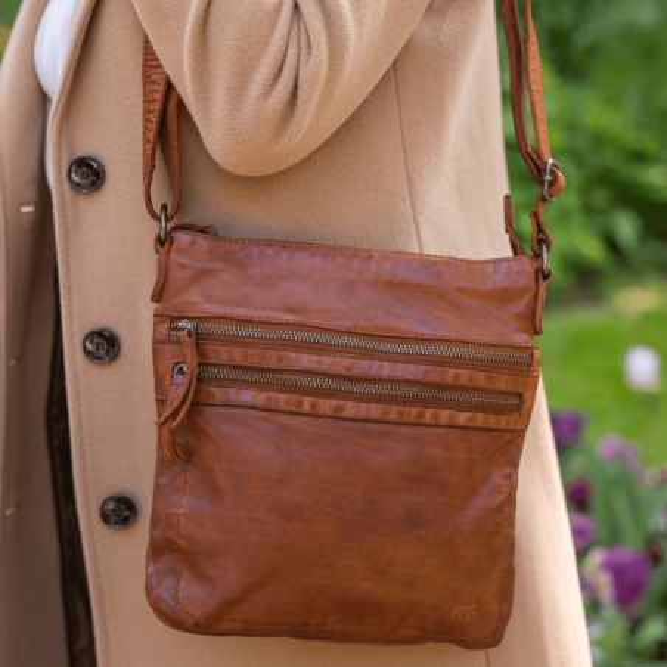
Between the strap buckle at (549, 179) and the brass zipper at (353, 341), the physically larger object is the brass zipper.
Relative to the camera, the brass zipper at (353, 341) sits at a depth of 0.764 meters.
